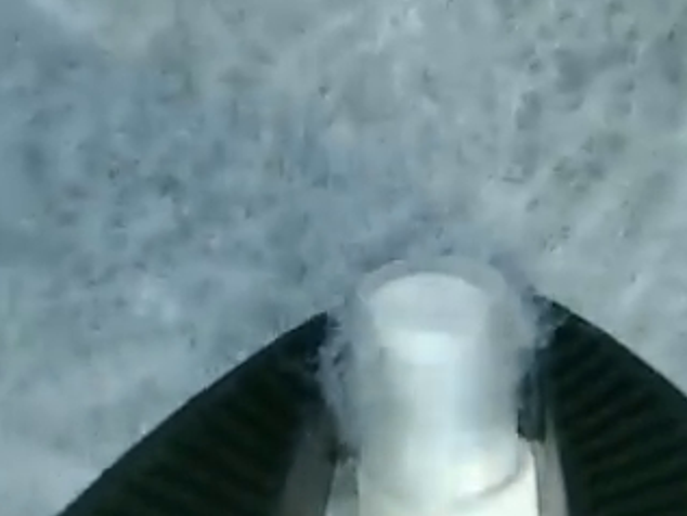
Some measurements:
If I'm looking through this camera, how far away is the spot at (261, 27)?
Around 109mm.
In this picture, how far from the camera is the spot at (267, 120)?
114mm from the camera.
Depth reading at the spot at (276, 452)?
Maybe 105mm.
How far from the camera would you say the spot at (109, 40) is?
Depth: 111mm.
